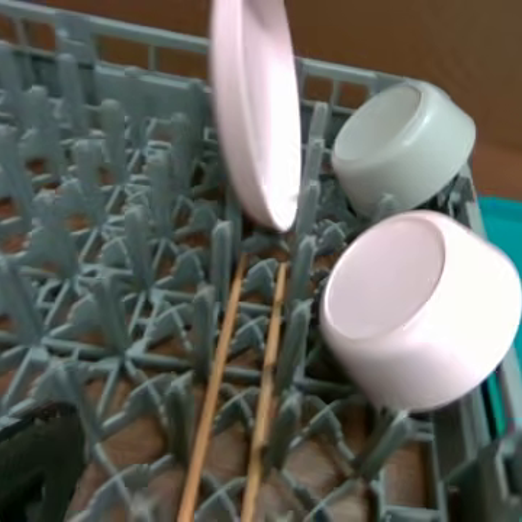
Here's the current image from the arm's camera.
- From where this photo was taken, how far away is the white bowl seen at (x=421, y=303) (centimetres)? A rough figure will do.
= 23
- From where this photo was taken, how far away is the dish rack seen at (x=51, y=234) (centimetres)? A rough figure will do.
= 30
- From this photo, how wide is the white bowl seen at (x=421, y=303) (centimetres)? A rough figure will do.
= 10
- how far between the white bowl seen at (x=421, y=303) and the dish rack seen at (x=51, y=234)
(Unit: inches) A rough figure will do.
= 9
